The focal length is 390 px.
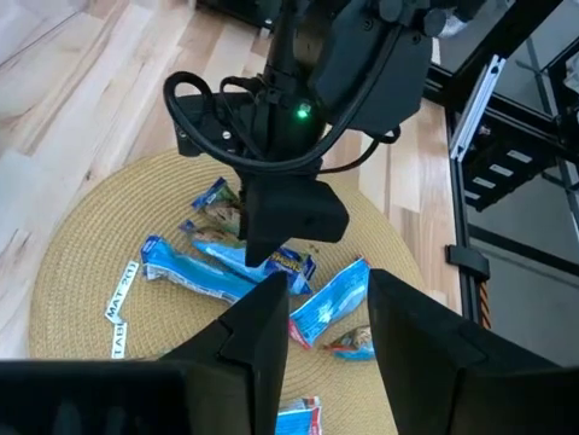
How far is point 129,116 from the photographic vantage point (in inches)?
16.61

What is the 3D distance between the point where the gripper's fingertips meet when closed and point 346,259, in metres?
0.317

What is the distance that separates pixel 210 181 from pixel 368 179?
20.0 centimetres

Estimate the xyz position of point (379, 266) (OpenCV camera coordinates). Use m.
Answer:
(0.099, 0.054, 0.429)

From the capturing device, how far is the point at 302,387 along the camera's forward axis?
1.114ft

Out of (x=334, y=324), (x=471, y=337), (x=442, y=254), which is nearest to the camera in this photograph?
(x=471, y=337)

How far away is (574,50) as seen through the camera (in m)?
2.526

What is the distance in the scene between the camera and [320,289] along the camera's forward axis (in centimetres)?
39.0

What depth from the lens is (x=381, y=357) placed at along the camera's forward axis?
92mm

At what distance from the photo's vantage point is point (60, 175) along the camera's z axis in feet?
1.198

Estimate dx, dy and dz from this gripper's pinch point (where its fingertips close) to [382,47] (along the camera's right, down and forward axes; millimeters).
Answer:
(35, -105, 86)

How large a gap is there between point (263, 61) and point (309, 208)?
0.370 m

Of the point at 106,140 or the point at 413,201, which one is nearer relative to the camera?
the point at 106,140

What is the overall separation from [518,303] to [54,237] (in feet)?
5.784

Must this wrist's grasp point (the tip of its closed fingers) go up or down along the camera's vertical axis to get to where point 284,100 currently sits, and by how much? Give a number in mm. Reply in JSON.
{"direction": "up", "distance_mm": 99}

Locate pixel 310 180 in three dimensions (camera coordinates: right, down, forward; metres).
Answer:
(0.014, -0.024, 0.258)

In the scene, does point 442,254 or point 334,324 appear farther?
point 442,254

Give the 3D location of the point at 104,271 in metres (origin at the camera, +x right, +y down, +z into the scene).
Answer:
(-0.158, 0.046, 0.334)

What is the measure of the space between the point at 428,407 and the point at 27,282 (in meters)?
0.339

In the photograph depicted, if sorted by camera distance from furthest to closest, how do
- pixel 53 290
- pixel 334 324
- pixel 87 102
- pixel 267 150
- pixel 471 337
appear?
pixel 87 102 > pixel 334 324 > pixel 53 290 > pixel 267 150 > pixel 471 337

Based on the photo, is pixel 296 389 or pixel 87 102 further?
pixel 87 102

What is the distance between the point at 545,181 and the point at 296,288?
2.276m

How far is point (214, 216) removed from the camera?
38.6cm

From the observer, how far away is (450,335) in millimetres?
67

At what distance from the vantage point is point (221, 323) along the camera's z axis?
0.074 metres

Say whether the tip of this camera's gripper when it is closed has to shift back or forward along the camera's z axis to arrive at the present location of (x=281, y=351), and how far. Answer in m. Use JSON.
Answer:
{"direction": "back", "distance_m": 0.021}

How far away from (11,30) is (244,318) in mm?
508
